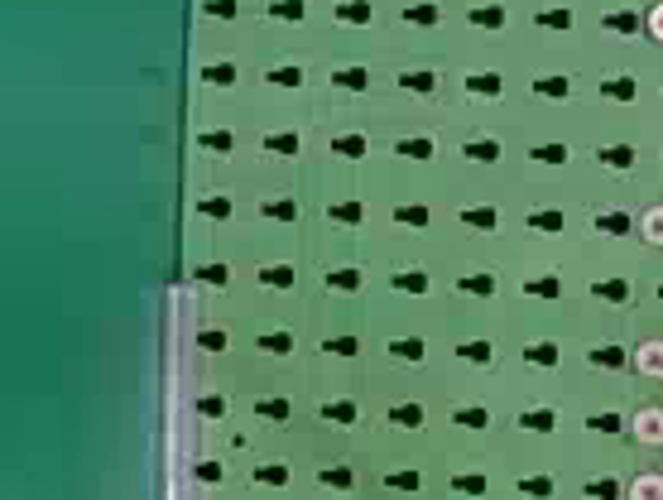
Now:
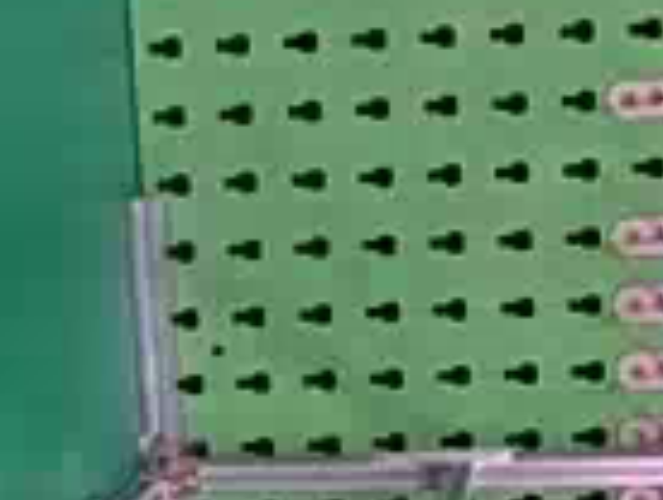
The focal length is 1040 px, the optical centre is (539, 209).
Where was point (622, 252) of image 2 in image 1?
[643, 373]
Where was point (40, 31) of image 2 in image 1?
[105, 123]
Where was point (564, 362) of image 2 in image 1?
[579, 478]
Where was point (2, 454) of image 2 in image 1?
out of view
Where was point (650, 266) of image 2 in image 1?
out of view
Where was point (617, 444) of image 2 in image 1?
out of view
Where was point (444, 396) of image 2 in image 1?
out of view
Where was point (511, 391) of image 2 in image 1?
out of view
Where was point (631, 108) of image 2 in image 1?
out of view
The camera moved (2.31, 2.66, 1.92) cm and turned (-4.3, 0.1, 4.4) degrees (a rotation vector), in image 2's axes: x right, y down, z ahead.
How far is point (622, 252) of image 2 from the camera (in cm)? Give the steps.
Same point in image 1: (643, 373)
Lens distortion: small
Without the rotation = (643, 373) rotated by (4.3, -0.1, -4.4) degrees = (649, 286)
Parallax in y = 286 - 252 = 34 px
Pixels from centre = 286 - 209 = 77 px
Depth = (focal length × move down - pixels from centre × move ahead) / parallax = (1040 × 2.66 - 77 × 1.92) / 34 = (2766.4 - 147.84) / 34 = 2618.56 / 34 = 77.0 cm
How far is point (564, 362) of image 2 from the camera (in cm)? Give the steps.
Same point in image 1: (579, 478)
Lens distortion: small
Without the rotation = (579, 478) rotated by (4.3, -0.1, -4.4) degrees = (594, 393)
Parallax in y = 393 - 362 = 31 px
Pixels from centre = 393 - 209 = 184 px
Depth = (focal length × move down - pixels from centre × move ahead) / parallax = (1040 × 2.66 - 184 × 1.92) / 31 = (2766.4 - 353.28) / 31 = 2413.12 / 31 = 77.8 cm
